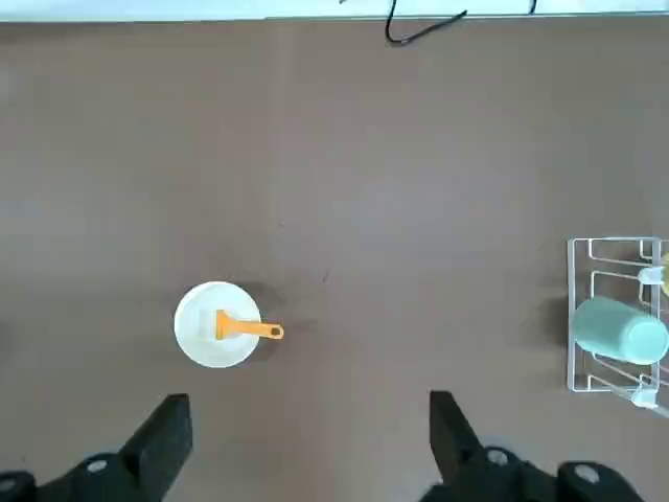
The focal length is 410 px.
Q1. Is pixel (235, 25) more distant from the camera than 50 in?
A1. No.

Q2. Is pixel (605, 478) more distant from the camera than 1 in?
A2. Yes.

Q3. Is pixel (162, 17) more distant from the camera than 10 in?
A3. Yes.

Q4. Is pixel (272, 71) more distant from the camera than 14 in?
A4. Yes.

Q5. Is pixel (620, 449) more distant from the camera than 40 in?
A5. No.

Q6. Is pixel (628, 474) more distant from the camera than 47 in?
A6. No.

